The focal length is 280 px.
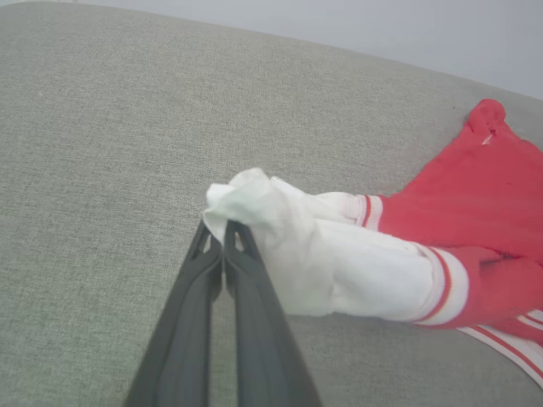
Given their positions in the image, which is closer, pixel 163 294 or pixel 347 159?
pixel 163 294

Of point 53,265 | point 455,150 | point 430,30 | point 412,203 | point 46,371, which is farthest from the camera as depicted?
point 430,30

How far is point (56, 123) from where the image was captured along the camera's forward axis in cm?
19.4

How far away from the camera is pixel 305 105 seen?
0.920ft

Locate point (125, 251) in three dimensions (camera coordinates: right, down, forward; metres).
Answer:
(-0.087, 0.029, 0.158)

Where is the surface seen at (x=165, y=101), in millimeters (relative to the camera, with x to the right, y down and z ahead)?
(-95, -92, 237)

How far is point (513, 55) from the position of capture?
631 millimetres

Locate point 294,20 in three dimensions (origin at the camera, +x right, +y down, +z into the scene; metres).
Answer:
(0.048, -0.375, 0.559)

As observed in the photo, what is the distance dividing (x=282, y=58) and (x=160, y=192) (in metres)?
0.26

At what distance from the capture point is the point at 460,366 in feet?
0.61

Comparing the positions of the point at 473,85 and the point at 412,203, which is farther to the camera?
the point at 473,85

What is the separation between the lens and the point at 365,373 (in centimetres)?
16.5

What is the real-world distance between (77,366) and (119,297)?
37 millimetres

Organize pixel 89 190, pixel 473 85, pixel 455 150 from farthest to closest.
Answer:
1. pixel 473 85
2. pixel 455 150
3. pixel 89 190

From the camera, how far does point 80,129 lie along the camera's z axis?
19.6 cm

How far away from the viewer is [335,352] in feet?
0.55

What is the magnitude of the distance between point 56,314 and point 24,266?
0.03 meters

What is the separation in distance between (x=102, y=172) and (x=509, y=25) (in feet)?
2.62

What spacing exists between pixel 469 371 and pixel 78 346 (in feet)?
0.75

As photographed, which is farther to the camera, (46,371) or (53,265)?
(53,265)

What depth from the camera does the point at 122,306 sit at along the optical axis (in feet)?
0.47

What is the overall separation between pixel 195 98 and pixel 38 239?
171 mm

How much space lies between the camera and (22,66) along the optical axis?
22.8cm
